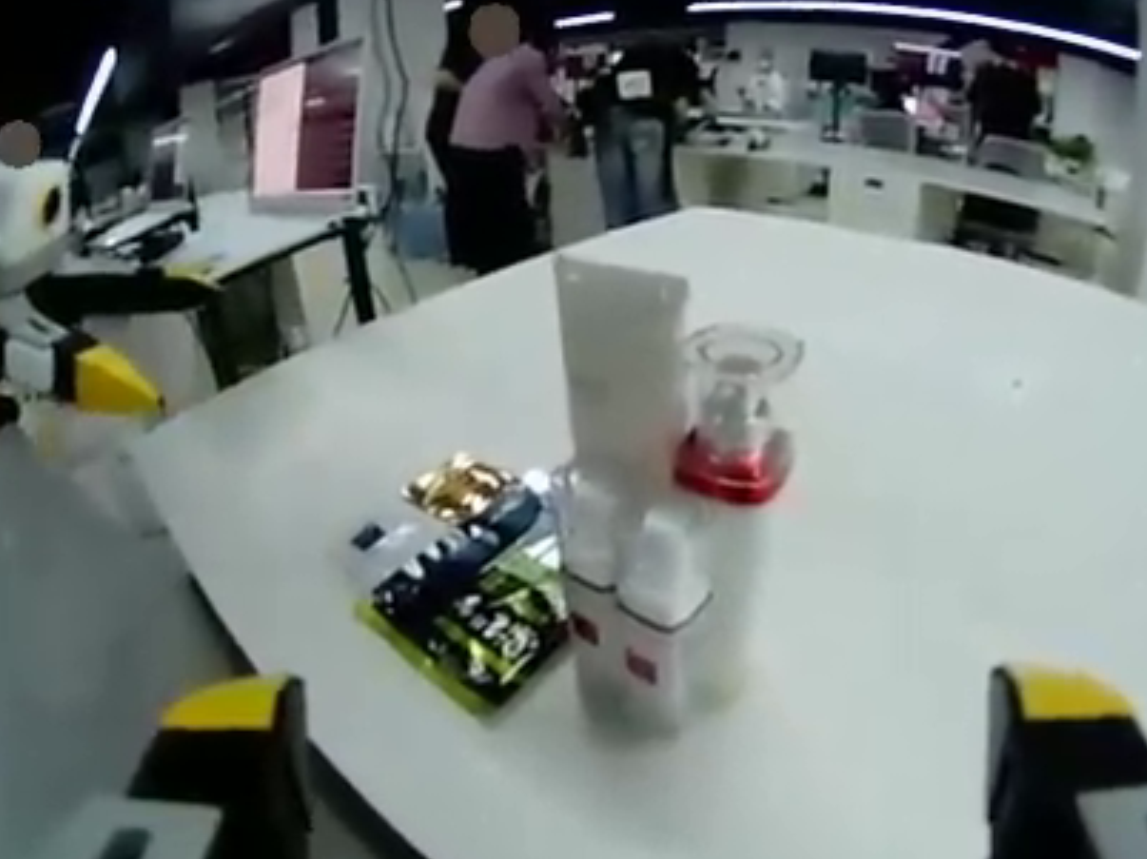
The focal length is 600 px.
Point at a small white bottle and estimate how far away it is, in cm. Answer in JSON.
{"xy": [663, 589], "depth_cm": 19.4}
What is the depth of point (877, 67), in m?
4.026
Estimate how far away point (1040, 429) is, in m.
0.447
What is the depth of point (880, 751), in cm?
22.1
